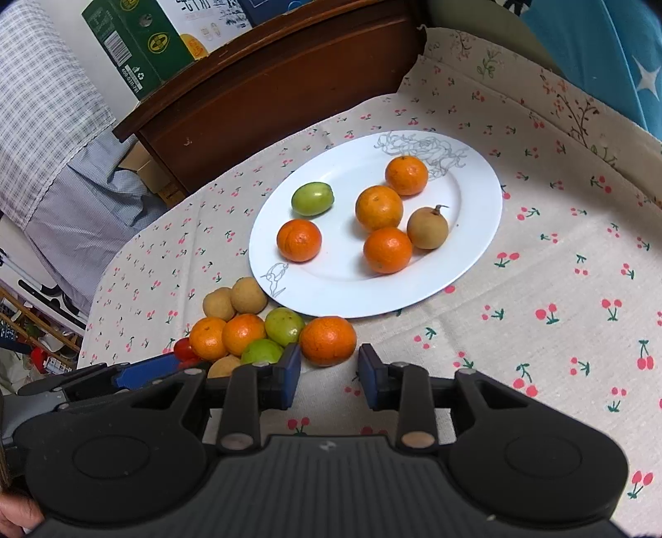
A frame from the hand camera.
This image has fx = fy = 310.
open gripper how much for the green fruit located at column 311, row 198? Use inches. Roughly 1.4 inches.
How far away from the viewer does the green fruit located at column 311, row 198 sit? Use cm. 24.5 centimeters, roughly.
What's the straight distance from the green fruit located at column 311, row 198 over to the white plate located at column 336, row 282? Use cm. 8.2 centimeters
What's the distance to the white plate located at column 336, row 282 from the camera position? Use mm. Estimated at 203 millimeters.
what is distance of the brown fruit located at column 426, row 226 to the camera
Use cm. It's 17.6 centimeters away.
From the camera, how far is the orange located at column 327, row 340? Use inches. 6.3 inches or so.
